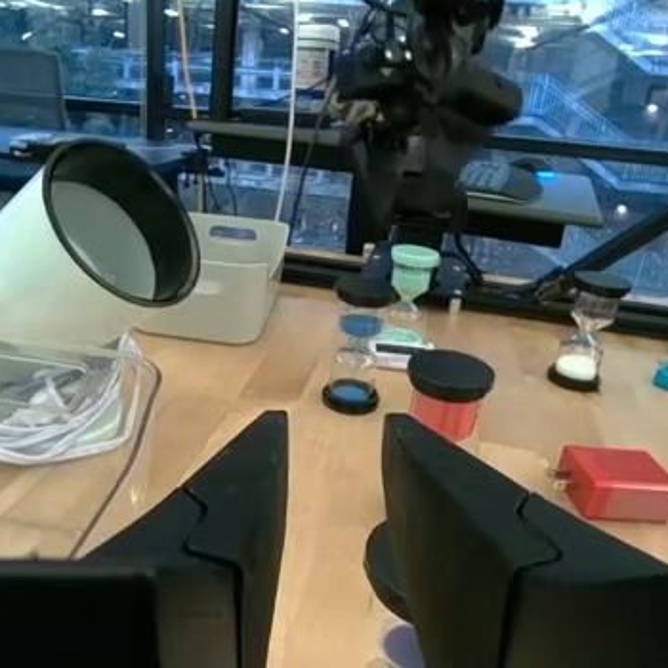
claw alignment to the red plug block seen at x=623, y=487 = right by 20.0 cm, down by 16.1 cm
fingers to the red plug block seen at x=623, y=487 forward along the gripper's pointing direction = 22.2 cm
